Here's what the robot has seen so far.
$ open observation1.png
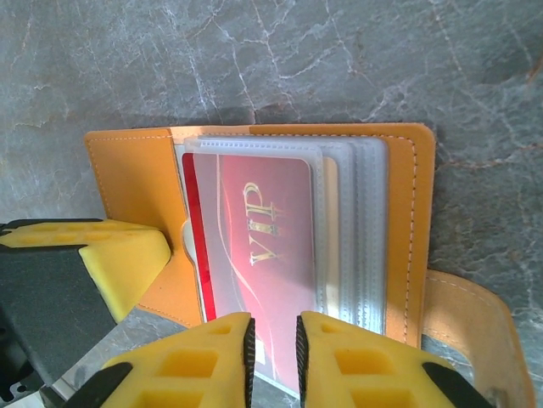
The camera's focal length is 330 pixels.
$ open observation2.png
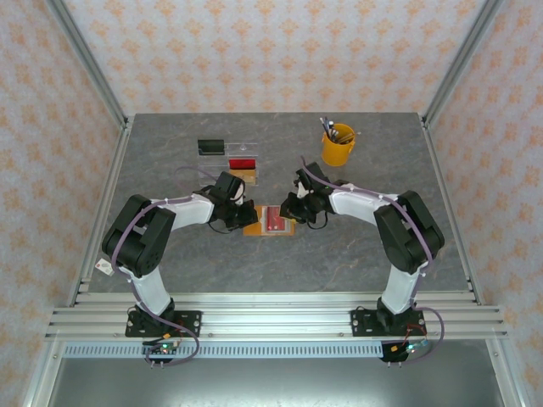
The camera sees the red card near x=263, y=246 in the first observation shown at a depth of 0.110 m.
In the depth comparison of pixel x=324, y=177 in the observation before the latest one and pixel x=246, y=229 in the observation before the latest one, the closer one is pixel x=324, y=177 in the observation before the latest one.
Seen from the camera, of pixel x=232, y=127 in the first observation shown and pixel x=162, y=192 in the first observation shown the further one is pixel x=162, y=192 in the first observation shown.
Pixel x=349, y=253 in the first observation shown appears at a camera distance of 0.096 m.
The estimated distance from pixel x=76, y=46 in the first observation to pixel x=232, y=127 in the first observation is 0.111 m.
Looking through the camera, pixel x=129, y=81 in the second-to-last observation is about 0.151 m away.
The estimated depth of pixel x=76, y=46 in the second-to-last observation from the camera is 0.169 m.
